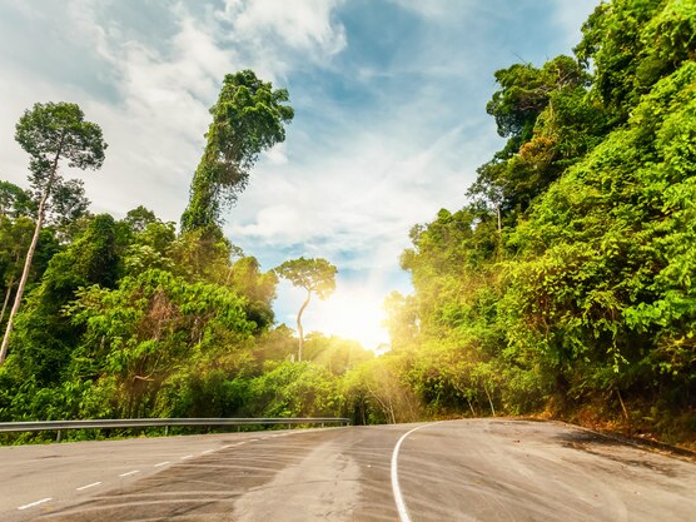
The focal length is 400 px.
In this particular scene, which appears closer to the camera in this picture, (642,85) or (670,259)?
(670,259)

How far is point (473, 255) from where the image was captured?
124 feet

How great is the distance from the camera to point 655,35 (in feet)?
35.3

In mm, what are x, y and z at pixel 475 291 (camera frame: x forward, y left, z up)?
(35038, -11087, -2638)

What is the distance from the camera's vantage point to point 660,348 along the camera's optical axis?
10560 mm

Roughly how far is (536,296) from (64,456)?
44.2 ft

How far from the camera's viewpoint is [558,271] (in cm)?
1160

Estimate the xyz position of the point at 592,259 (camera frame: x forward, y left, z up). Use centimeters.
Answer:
(1130, -683, 3)

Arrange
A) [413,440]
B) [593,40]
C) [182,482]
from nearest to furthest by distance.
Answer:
[182,482] < [413,440] < [593,40]

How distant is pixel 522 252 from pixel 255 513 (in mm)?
13131

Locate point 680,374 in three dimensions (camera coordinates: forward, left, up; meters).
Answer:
(11.49, -9.38, -3.22)

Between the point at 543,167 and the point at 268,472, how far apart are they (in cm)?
3185

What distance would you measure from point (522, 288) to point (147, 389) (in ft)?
71.9

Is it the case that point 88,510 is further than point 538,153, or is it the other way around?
point 538,153

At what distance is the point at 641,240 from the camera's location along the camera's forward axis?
424 inches

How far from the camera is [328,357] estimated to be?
226ft

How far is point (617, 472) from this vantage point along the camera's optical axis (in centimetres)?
829

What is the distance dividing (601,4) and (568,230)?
17.1 meters

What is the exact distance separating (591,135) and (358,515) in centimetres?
2355

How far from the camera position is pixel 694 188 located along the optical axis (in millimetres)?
8475

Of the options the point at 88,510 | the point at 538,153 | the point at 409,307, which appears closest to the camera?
the point at 88,510

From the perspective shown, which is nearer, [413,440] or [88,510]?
[88,510]

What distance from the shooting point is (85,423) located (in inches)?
558
